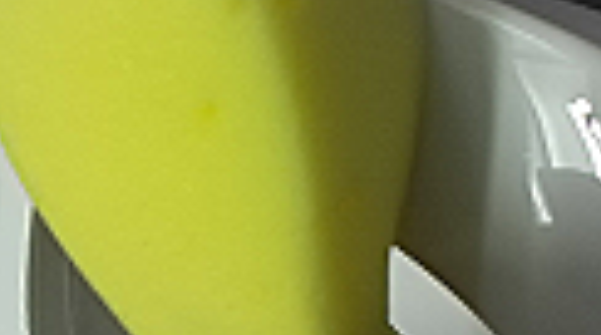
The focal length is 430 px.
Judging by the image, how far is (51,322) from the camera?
12.25 inches

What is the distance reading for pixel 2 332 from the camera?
29.9 cm

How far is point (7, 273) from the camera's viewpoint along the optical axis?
0.297 metres

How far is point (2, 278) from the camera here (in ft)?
0.982

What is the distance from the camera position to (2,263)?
30.0 cm
